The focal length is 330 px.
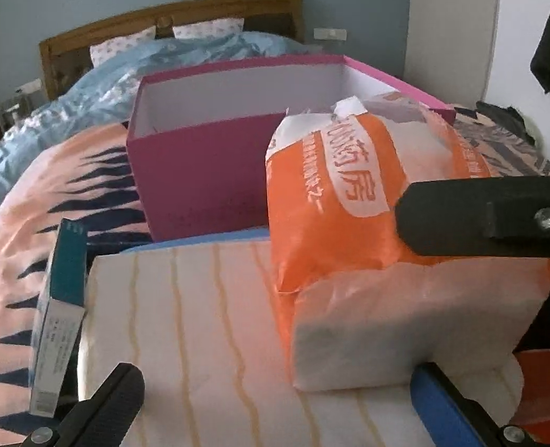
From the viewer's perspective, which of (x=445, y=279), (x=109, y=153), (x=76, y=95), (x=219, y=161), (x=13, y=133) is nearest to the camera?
(x=445, y=279)

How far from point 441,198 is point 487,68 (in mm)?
2008

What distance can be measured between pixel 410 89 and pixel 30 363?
431mm

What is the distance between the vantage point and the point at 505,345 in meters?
0.100

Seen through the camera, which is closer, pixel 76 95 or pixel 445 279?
pixel 445 279

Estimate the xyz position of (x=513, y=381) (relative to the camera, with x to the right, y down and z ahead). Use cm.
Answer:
(10.8, 6.6, 10.3)

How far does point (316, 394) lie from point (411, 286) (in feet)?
0.178

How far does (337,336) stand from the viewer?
91 millimetres

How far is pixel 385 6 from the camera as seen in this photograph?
190.3 cm

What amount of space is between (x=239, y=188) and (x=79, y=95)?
1.657m

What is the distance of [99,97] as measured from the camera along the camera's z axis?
127.4 centimetres

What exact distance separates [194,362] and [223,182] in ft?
0.567

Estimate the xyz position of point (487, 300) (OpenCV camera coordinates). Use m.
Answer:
(0.068, 0.022, 0.086)

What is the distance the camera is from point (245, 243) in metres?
0.164

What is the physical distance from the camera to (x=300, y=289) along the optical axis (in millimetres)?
93

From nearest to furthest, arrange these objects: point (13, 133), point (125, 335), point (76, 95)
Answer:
point (125, 335)
point (13, 133)
point (76, 95)

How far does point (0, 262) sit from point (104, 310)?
264 millimetres

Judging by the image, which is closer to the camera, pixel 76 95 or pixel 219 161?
pixel 219 161

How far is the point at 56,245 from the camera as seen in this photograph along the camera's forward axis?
0.452ft

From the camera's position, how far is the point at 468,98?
1654 millimetres

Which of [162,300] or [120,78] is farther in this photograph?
[120,78]

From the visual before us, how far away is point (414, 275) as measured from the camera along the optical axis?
0.283 ft

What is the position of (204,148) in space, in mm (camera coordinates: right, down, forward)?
(-54, -58, 242)
